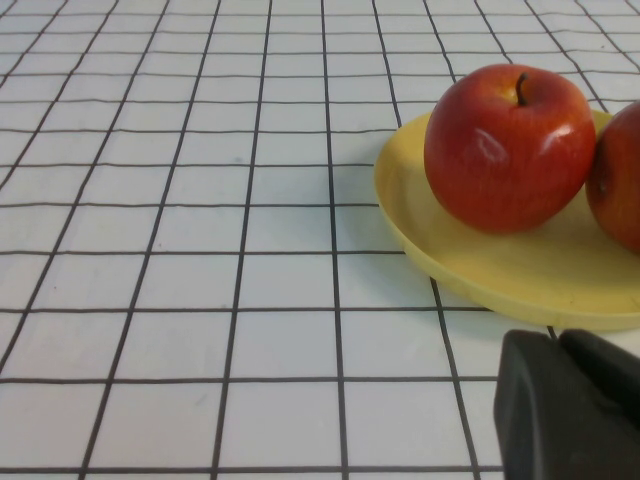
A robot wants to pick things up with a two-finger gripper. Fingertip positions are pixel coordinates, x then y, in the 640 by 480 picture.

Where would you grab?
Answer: [[412, 134], [604, 167]]

